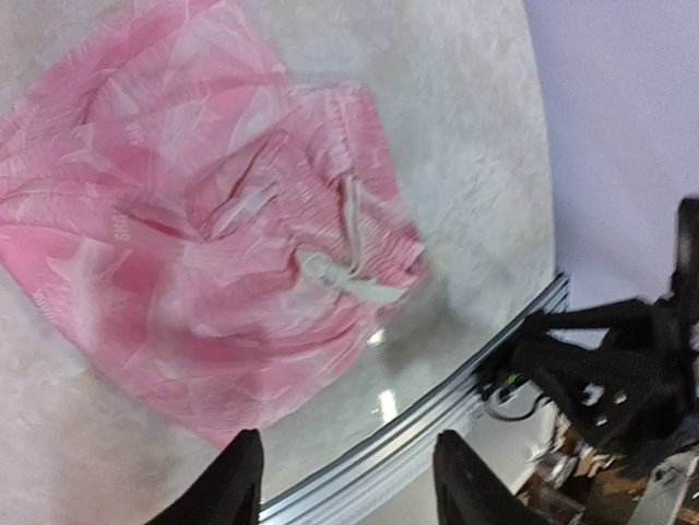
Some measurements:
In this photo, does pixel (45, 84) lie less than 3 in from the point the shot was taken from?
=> No
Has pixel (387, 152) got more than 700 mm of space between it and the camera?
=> No
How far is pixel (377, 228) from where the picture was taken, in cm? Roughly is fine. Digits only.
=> 28
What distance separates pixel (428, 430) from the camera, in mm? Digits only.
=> 451
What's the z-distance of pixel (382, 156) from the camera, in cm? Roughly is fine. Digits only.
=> 29
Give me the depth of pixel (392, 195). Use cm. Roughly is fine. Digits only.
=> 30
